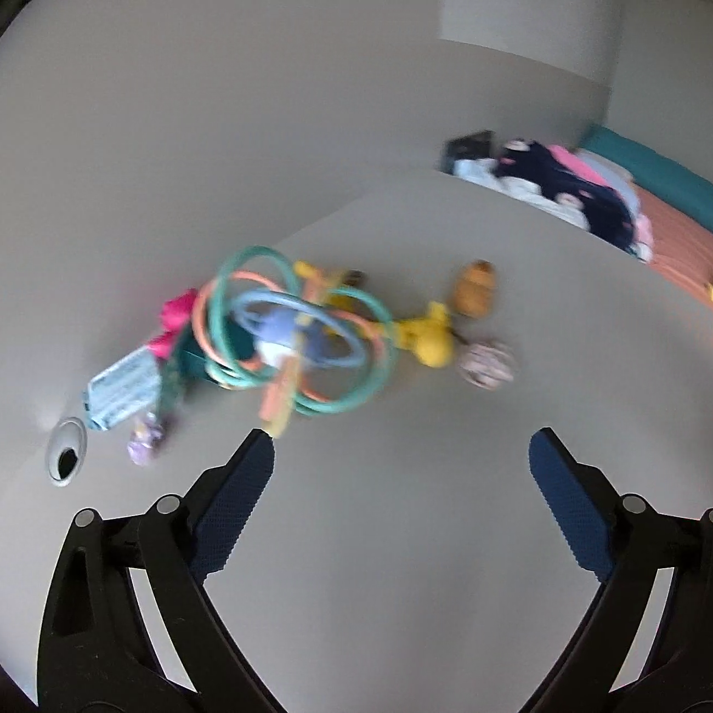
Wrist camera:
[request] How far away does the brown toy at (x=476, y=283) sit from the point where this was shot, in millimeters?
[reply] around 254 mm
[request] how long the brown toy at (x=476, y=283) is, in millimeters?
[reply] around 46 mm
